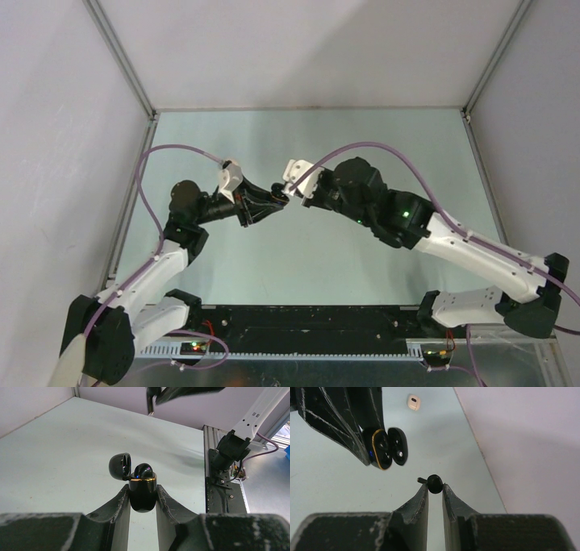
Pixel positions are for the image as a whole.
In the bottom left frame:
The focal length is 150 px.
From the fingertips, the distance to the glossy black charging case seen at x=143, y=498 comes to 0.038 metres.
